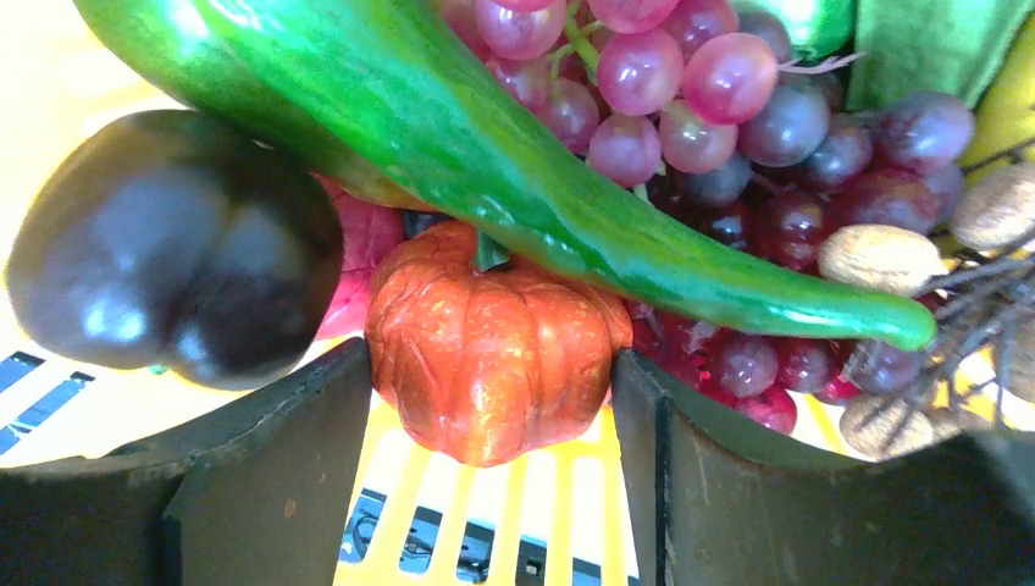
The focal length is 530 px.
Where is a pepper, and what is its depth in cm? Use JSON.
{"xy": [173, 263], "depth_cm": 10.1}
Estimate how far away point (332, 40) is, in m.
0.085
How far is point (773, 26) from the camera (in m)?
0.125
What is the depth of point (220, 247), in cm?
10.5
